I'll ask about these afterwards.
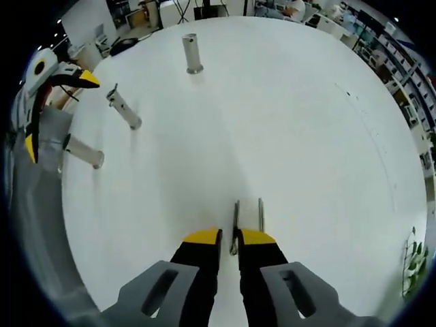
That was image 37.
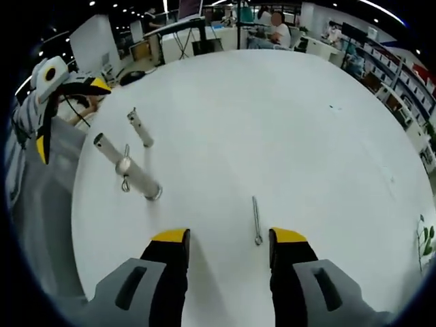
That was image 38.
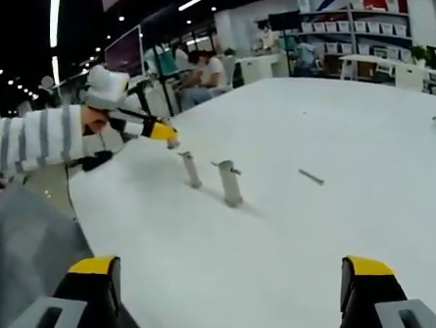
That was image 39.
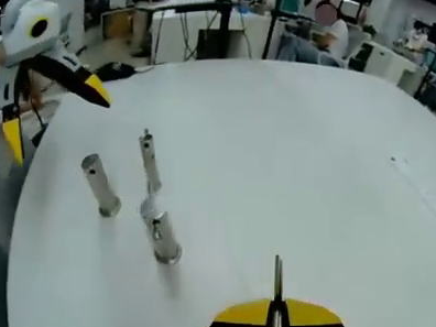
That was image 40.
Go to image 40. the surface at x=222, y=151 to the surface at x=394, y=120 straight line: 46 cm
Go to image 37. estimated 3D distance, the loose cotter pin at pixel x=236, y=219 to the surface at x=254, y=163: 6 cm
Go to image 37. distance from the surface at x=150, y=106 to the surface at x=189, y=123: 7 cm
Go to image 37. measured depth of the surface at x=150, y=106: 17 cm
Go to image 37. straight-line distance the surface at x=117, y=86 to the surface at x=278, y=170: 31 cm
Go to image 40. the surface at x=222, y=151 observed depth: 30 cm
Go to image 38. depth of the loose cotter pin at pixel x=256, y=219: 14 cm
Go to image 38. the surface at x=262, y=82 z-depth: 29 cm
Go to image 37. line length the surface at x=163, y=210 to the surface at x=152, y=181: 3 cm
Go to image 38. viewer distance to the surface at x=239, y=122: 21 cm
